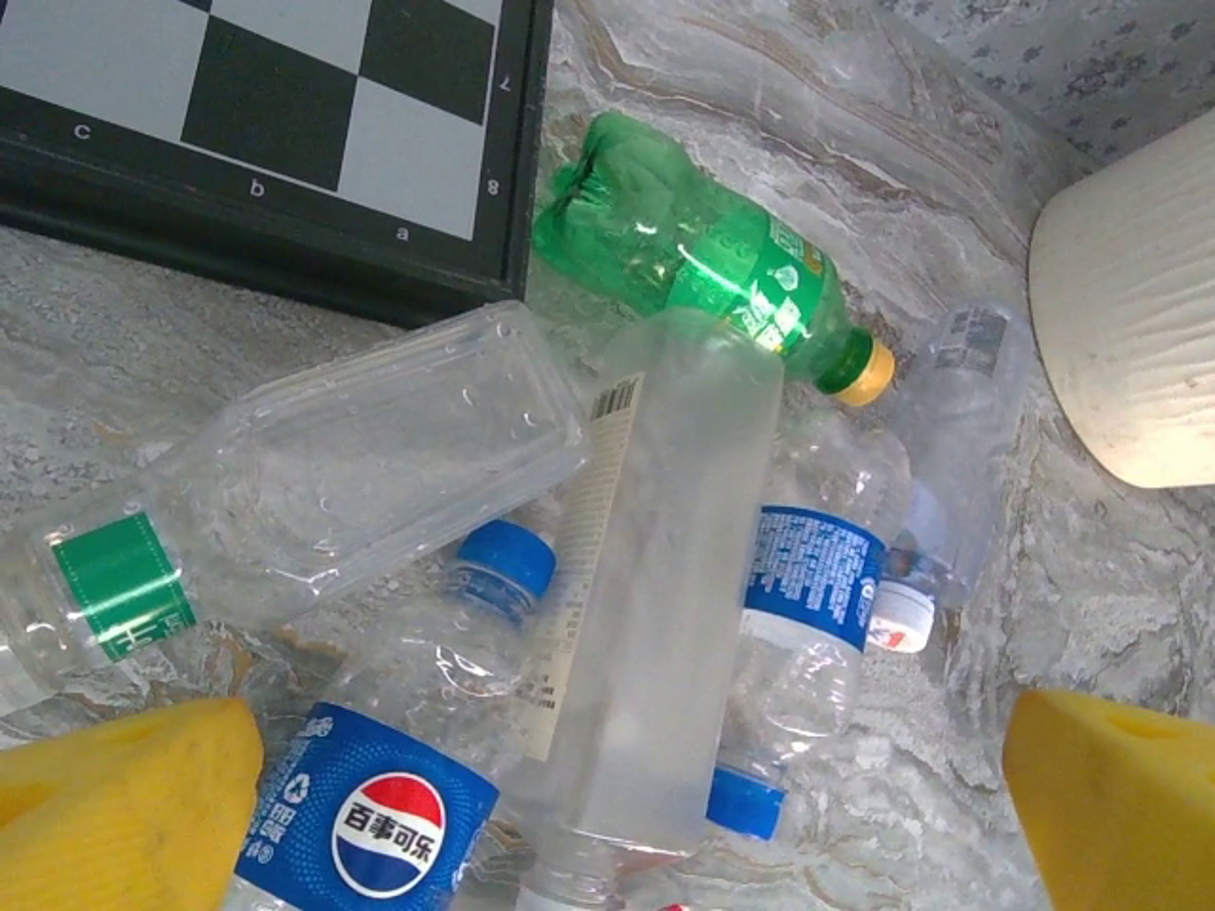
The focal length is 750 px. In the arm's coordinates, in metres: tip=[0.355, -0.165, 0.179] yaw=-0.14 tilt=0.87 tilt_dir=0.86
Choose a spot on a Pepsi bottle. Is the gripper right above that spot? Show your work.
Pepsi bottle: at (376, 801)
Where the gripper would land: (384, 689)
Error right in the image ≈ -0.002 m
Error up in the image ≈ -0.024 m
Image right, in the arm's axes = (cos(yaw), sin(yaw)) = (cos(-0.14), sin(-0.14)) = (0.990, -0.140)
Image up, in the arm's axes = (-sin(yaw), cos(yaw)) = (0.140, 0.990)
Move = error right × image right + error up × image up = -0.002 × (0.990, -0.140) + (-0.024) × (0.140, 0.990) = (-0.005, -0.023) m
Target = tip + move = (0.355, -0.165) + (-0.005, -0.023) = (0.350, -0.188) m
Distance to move = √((-0.005)² + (-0.023)²) = 0.024 m
Lined up (within 0.02 m)? 0.024 ≥ 0.02, so no
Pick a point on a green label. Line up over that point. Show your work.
Green label: at (124, 583)
Where the gripper would land: (384, 689)
Error right in the image ≈ -0.059 m
Error up in the image ≈ 0.023 m
Image right, in the arm's axes = (cos(yaw), sin(yaw)) = (cos(-0.14), sin(-0.14)) = (0.990, -0.140)
Image up, in the arm's axes = (-sin(yaw), cos(yaw)) = (0.140, 0.990)
Move = error right × image right + error up × image up = -0.059 × (0.990, -0.140) + 0.023 × (0.140, 0.990) = (-0.055, 0.031) m
Target = tip + move = (0.355, -0.165) + (-0.055, 0.031) = (0.300, -0.134) m
Distance to move = √((-0.055)² + 0.031²) = 0.063 m
Lined up already (within 0.02 m)? 0.063 ≥ 0.02, so no
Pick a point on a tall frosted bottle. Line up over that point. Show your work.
Tall frosted bottle: at (604, 796)
Where the gripper would land: (384, 689)
Error right in the image ≈ 0.062 m
Error up in the image ≈ -0.030 m
Image right, in the arm's axes = (cos(yaw), sin(yaw)) = (cos(-0.14), sin(-0.14)) = (0.990, -0.140)
Image up, in the arm's axes = (-sin(yaw), cos(yaw)) = (0.140, 0.990)
Move = error right × image right + error up × image up = 0.062 × (0.990, -0.140) + (-0.030) × (0.140, 0.990) = (0.057, -0.038) m
Target = tip + move = (0.355, -0.165) + (0.057, -0.038) = (0.412, -0.203) m
Distance to move = √(0.057² + (-0.038)²) = 0.069 m
Lined up already (within 0.02 m)? 0.069 ≥ 0.02, so no
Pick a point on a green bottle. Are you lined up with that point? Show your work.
Green bottle: at (648, 232)
Where the gripper would land: (384, 689)
Error right in the image ≈ 0.077 m
Error up in the image ≈ 0.149 m
Image right, in the arm's axes = (cos(yaw), sin(yaw)) = (cos(-0.14), sin(-0.14)) = (0.990, -0.140)
Image up, in the arm's axes = (-sin(yaw), cos(yaw)) = (0.140, 0.990)
Move = error right × image right + error up × image up = 0.077 × (0.990, -0.140) + 0.149 × (0.140, 0.990) = (0.097, 0.137) m
Target = tip + move = (0.355, -0.165) + (0.097, 0.137) = (0.452, -0.028) m
Distance to move = √(0.097² + 0.137²) = 0.168 m
Lined up (within 0.02 m)? 0.168 ≥ 0.02, so no
